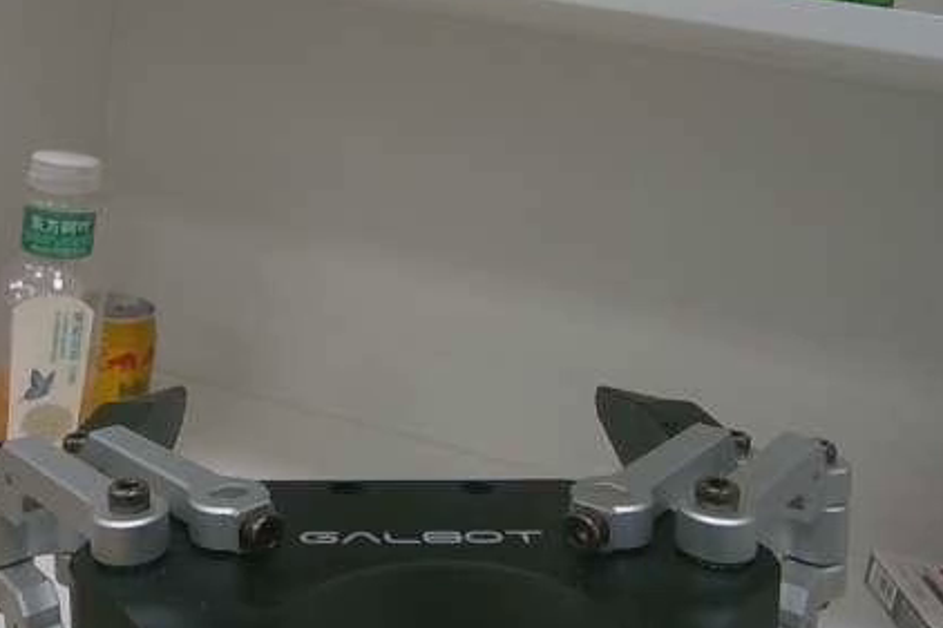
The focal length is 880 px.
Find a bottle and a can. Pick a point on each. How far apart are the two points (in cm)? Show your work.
Bottle: pixel (43, 336), depth ≈ 49.7 cm
Can: pixel (128, 318), depth ≈ 59.4 cm
Offset in the image plane ≈ 2.4 cm
Depth offset = 59.4 - 49.7 = 9.7 cm
Straight-line distance = √(offset in the image plane² + depth offset²) = √(2.4² + 9.7²) = 10.0 cm
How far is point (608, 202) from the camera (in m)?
0.64
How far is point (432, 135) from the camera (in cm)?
66.0
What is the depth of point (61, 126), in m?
0.67
